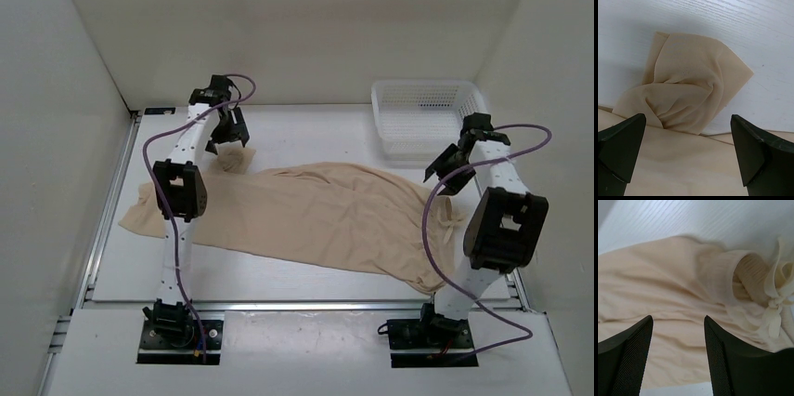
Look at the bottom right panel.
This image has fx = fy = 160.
**Compare the depth of point x=719, y=356 and the waist at x=750, y=269; which is closer to the camera?**
point x=719, y=356

**How far is point x=778, y=304 from me, looking through this camera, in millimeters?**
194

**Please verify whether the lens is less than 50 mm from point x=624, y=381. (Y/N)**
N

**How far apart are point x=719, y=356 and the waist at x=750, y=269 in real space, point to point, in millimeters?**
130

**How far is point x=623, y=361 from me, looking through this camera, in millimeters?**
76

**Out of point x=672, y=351 and point x=784, y=241, which is closer in?**
point x=784, y=241

